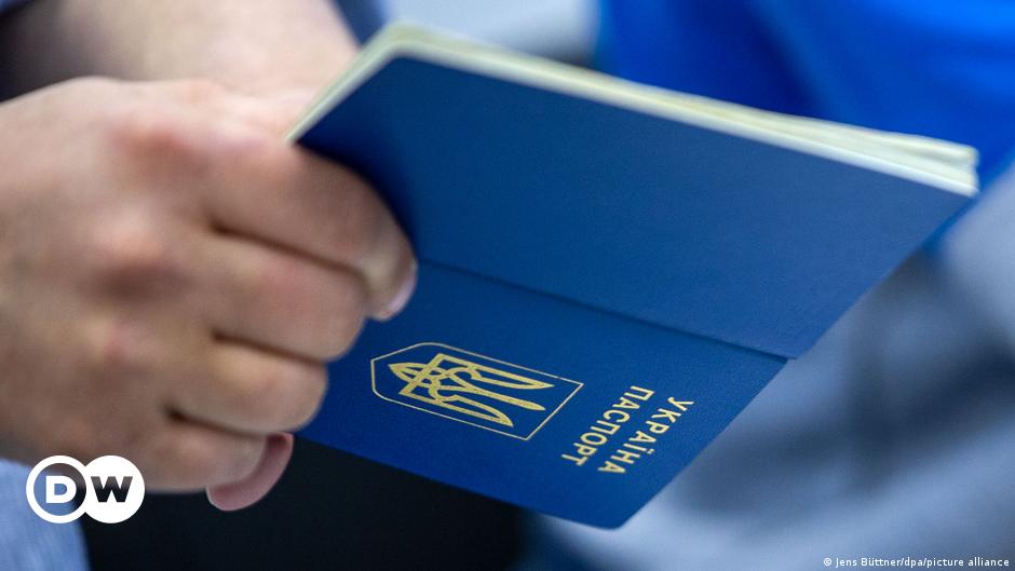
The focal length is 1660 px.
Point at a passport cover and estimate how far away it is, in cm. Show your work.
Pixel: (589, 275)
Endpoints: (362, 335), (966, 200)
Size in pixels = sqrt((966 - 362)**2 + (335 - 200)**2) = 619 px
Actual size ~ 13.0 cm
Distance from the camera = focal length * actual size / size in pixels = 1660 * 13.0 / 619 = 34.9 cm
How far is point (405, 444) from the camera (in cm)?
41.4
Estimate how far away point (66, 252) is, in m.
0.334
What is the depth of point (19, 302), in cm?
34.0
